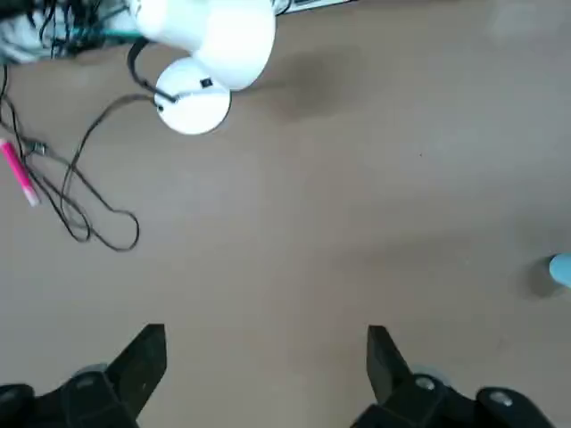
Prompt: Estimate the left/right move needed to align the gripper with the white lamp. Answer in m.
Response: 0.056 meters to the left

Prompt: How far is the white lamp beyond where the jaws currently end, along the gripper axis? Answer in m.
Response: roughly 0.216 meters

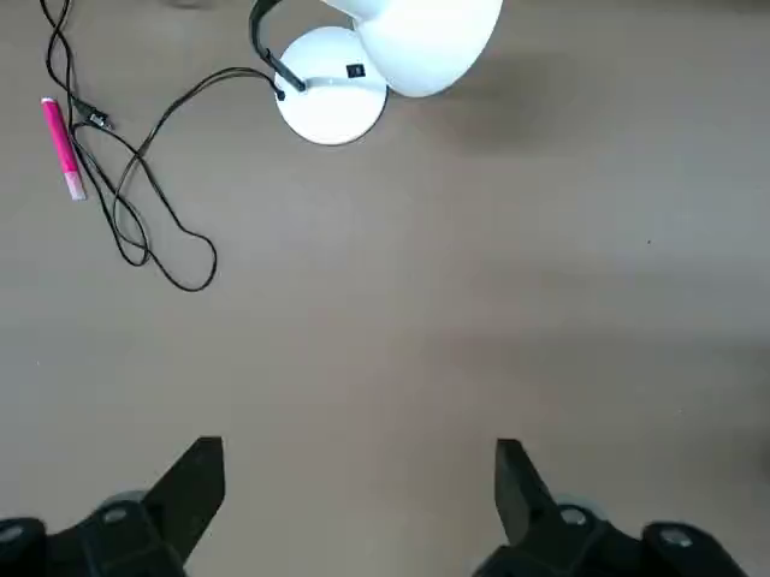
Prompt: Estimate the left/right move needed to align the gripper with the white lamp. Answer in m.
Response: 0.022 meters to the right

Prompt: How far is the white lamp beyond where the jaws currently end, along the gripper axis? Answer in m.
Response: roughly 0.170 meters

